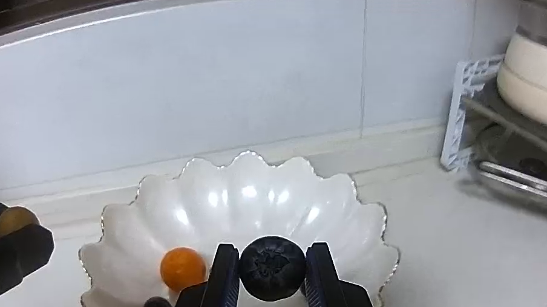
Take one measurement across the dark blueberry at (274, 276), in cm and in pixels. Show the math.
Physical span ≈ 2.2 cm
Edges: (265, 237), (280, 300)
Span in pixels = √((280 − 265)² + (300 − 237)²) = 65 px
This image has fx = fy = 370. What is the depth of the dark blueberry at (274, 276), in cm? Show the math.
Distance from the camera = focal length × physical span / span in pixels = 370 × 2.2 / 65 = 12.5 cm
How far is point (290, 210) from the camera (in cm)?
41.4
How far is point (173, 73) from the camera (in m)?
0.407
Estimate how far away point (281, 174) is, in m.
0.428
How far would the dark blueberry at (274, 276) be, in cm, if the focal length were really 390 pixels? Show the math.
Distance from the camera = focal length × physical span / span in pixels = 390 × 2.2 / 65 = 13.2 cm
